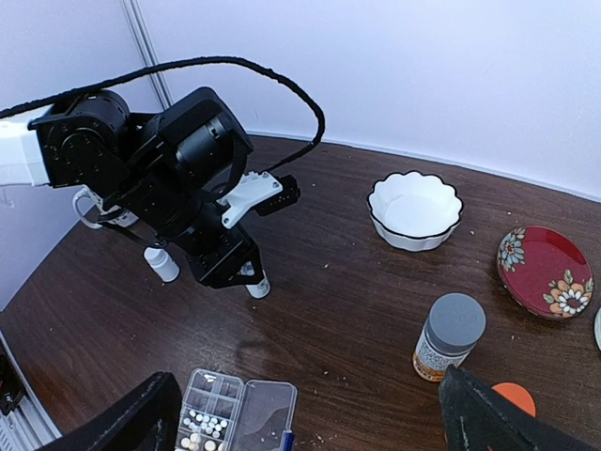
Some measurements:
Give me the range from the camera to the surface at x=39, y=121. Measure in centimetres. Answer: 16.7 centimetres
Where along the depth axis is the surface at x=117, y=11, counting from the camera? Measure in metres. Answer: 0.599 metres
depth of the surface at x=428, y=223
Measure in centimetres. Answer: 44.5 centimetres
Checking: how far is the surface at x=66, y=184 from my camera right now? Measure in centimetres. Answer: 20.3 centimetres
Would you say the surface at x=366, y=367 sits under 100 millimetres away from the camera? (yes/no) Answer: No
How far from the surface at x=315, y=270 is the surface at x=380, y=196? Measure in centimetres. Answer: 14.8 centimetres
